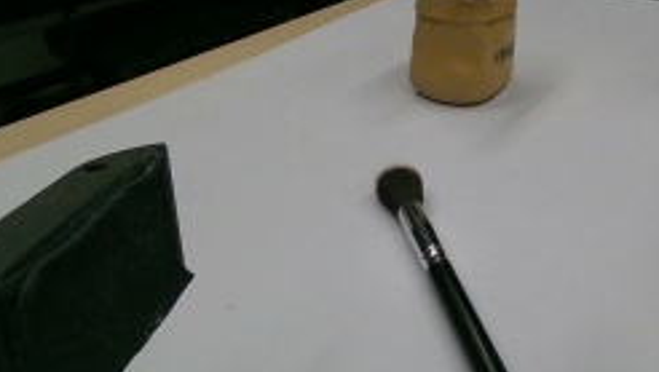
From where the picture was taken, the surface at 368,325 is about 25 cm away.
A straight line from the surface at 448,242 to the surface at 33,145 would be 32 cm long.
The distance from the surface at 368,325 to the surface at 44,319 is 19 cm.
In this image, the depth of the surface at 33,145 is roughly 45 cm.
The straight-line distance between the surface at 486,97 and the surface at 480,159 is 7 cm.
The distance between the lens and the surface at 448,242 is 28 cm.
